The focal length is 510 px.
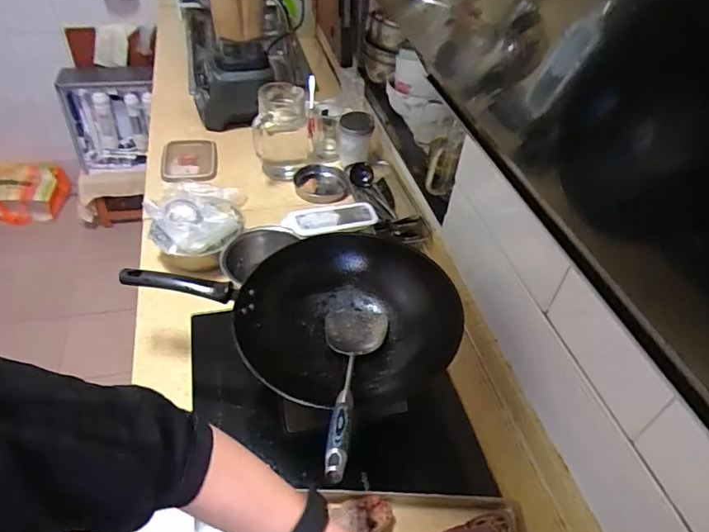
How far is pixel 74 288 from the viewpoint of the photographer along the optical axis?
6.810 ft

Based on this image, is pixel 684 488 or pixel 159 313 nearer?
pixel 684 488

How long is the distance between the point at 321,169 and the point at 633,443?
88.2 centimetres

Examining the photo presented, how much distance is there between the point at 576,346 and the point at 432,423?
0.241 metres

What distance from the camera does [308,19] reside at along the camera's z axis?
174.0 cm

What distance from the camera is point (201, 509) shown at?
40.5 cm

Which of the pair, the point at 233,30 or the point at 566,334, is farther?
the point at 233,30

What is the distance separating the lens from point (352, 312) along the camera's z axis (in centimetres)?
83.3

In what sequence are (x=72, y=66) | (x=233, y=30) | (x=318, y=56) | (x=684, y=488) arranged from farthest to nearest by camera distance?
(x=72, y=66), (x=318, y=56), (x=233, y=30), (x=684, y=488)

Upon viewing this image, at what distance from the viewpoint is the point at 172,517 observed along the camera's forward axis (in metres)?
0.821

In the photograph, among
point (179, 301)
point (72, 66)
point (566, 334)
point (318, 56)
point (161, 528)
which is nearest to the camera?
point (566, 334)

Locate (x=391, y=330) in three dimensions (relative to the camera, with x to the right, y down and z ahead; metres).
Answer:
(0.061, 0.105, 0.829)

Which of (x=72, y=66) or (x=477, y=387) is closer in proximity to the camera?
(x=477, y=387)

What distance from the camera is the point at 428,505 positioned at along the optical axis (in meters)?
0.601

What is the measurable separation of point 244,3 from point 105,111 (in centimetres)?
93.1

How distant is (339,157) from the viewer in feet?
4.071

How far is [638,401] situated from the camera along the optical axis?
0.585 metres

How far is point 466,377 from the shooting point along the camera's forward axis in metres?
0.838

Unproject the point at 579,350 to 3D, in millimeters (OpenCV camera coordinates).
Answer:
(294, 111, 663)

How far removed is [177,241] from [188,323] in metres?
0.148

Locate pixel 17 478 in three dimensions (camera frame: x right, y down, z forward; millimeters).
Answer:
(-181, 114, 271)

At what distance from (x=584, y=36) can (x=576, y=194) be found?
0.256 m

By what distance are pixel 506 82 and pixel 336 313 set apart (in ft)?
2.177
